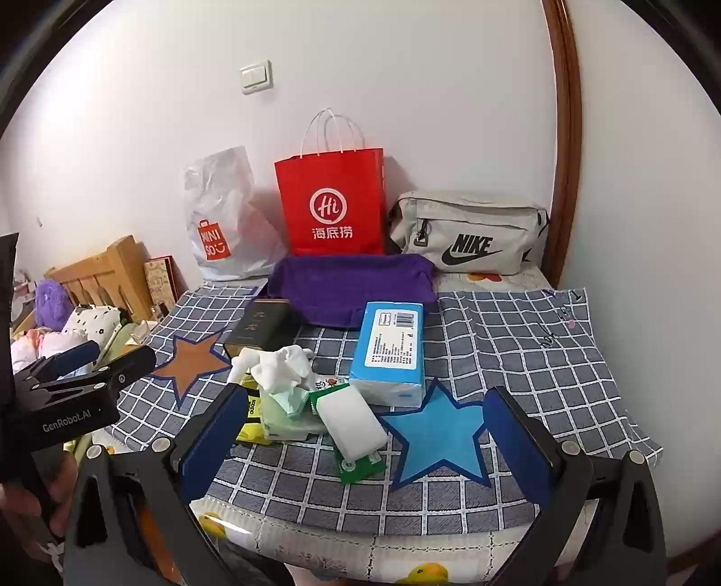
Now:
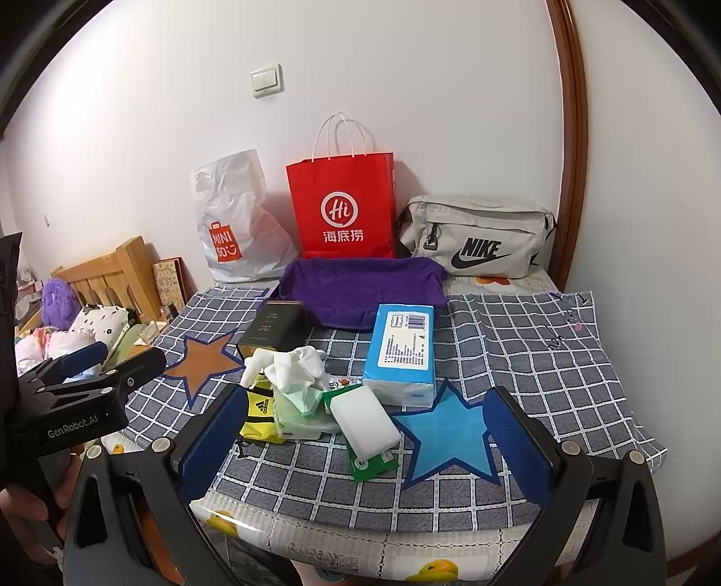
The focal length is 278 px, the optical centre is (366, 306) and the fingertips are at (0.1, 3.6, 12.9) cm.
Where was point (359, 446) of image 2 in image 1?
[346, 447]
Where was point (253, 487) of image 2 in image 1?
[240, 488]
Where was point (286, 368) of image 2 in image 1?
[272, 367]
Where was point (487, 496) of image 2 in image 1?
[477, 498]
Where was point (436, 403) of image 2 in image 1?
[425, 403]
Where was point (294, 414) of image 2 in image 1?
[280, 414]
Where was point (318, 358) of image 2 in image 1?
[305, 358]
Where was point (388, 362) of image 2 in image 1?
[375, 362]
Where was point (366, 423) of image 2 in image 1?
[353, 424]
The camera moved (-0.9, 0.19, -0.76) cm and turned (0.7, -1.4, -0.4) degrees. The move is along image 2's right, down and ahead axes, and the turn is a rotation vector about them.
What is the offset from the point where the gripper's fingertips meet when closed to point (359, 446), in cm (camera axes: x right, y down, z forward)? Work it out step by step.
Match in image 1: (346, 447)
Lens distortion: small
With the camera's turn undone = (346, 447) rotated by (-0.7, 1.4, 0.4) degrees = (352, 451)
Disparity in x = 352 - 359 = -7 px, too small to triangulate
Estimated depth ≈ 27.3 cm
Right of the camera ≈ -0.7 cm
Down from the camera ≈ 15.0 cm
From the fingertips = (right, down, depth) - fingertips = (-0.7, 15.0, 27.3) - (0.1, 3.6, 12.9) = (-0.8, 11.4, 14.4) cm
Between the fingers? no
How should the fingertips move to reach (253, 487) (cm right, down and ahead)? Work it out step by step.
Match in image 1: (240, 488)
Lens distortion: too large to triangulate
Estimated depth ≈ 26.0 cm
Right of the camera ≈ -13.5 cm
Down from the camera ≈ 21.5 cm
From the fingertips = (right, down, depth) - fingertips = (-13.5, 21.5, 26.0) - (0.1, 3.6, 12.9) = (-13.6, 17.9, 13.1) cm
Between the fingers? no
